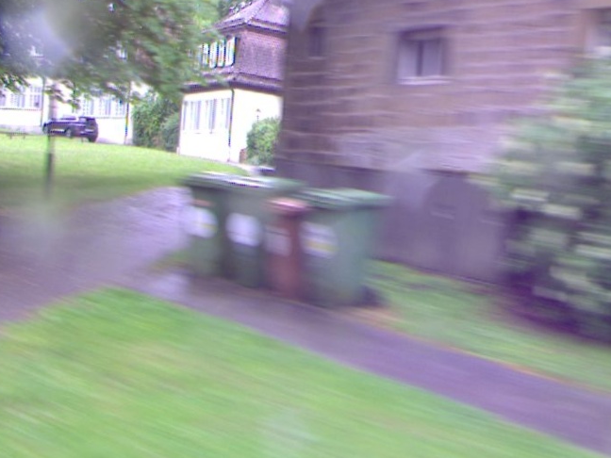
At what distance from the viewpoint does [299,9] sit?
14334 millimetres

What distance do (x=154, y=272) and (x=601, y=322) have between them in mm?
5090

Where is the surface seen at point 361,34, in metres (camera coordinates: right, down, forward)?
(0.81, -2.62, 13.07)

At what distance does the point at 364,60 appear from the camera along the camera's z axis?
12986 mm

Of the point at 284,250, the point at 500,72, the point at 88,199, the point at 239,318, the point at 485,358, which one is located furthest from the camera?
the point at 88,199

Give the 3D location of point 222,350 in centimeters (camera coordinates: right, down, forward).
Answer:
(-59, 86, 704)

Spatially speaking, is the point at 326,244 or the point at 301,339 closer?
the point at 301,339

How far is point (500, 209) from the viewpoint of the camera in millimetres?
9260

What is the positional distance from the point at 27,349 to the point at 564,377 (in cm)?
394

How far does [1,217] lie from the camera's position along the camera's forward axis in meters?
15.5

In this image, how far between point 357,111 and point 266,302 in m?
4.57

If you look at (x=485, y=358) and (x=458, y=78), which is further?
(x=458, y=78)

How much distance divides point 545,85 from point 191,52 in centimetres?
1327

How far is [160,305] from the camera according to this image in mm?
8585

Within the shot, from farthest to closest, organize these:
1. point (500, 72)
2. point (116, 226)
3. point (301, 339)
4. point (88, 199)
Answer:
point (88, 199) > point (116, 226) > point (500, 72) > point (301, 339)

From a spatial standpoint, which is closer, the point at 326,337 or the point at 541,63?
the point at 326,337

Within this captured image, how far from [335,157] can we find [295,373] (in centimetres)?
726

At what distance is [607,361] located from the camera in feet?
22.9

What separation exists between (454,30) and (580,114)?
11.7 ft

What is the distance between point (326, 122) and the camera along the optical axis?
13.6m

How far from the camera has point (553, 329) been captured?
26.7 ft

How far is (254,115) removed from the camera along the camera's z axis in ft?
172

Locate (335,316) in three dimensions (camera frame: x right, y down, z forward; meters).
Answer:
(0.29, 0.77, 8.59)
